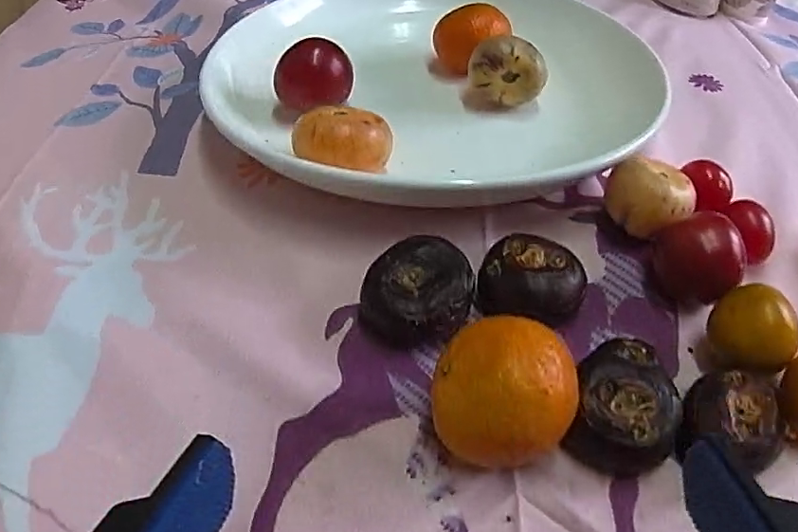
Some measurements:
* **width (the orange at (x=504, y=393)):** 4 centimetres.
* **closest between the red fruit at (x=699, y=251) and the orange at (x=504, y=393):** The orange.
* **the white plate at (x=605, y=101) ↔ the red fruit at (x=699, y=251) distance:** 13 centimetres.
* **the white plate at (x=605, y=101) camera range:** 31 centimetres.
